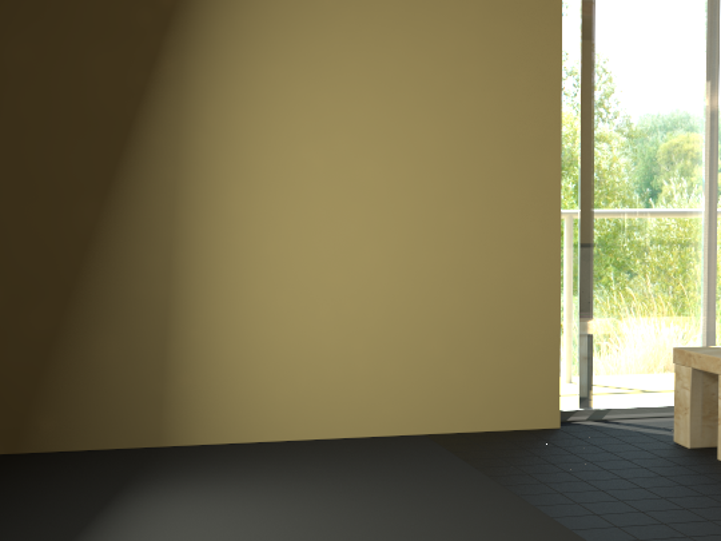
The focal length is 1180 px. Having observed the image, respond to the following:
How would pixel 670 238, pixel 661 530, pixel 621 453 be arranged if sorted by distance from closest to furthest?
pixel 661 530 < pixel 621 453 < pixel 670 238

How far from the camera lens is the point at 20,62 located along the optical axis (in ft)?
15.6

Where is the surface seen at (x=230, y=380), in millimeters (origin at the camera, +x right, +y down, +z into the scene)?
(-549, 462, 4984)

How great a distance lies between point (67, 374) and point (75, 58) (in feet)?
4.21

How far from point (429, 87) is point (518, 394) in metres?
1.41

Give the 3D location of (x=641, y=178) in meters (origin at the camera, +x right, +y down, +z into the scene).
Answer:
(1.31, -0.43, 5.53)

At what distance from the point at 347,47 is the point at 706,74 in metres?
1.76

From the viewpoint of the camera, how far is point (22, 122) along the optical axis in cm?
476

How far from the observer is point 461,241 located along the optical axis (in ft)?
17.0

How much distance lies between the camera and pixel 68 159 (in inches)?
189

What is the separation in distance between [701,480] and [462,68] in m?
2.02

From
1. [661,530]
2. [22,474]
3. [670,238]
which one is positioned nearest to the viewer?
[661,530]

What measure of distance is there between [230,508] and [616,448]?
5.80ft

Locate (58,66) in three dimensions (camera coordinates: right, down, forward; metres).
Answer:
(-1.21, -0.82, 4.78)

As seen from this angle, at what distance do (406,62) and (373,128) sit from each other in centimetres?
32

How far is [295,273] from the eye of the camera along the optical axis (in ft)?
16.5

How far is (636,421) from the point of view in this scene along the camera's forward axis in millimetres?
5481

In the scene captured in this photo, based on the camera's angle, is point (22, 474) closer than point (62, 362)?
Yes

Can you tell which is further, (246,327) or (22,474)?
(246,327)

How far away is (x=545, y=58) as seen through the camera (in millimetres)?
5227

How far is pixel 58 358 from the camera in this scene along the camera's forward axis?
4828 millimetres

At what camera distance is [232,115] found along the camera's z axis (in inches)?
195

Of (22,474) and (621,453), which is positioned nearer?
(22,474)
